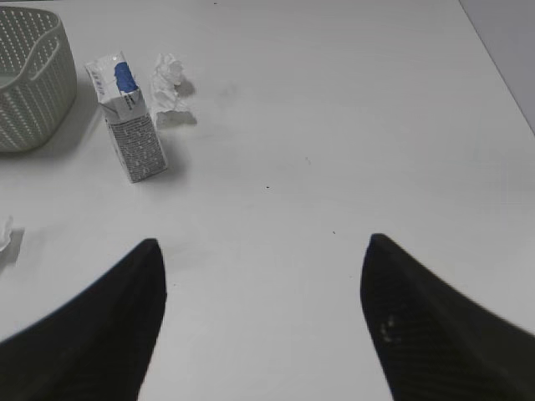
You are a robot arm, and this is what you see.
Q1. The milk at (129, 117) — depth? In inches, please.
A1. Roughly 13.7 in

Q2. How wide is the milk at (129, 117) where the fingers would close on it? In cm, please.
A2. Roughly 3.6 cm

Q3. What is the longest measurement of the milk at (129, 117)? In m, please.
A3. Roughly 0.115 m

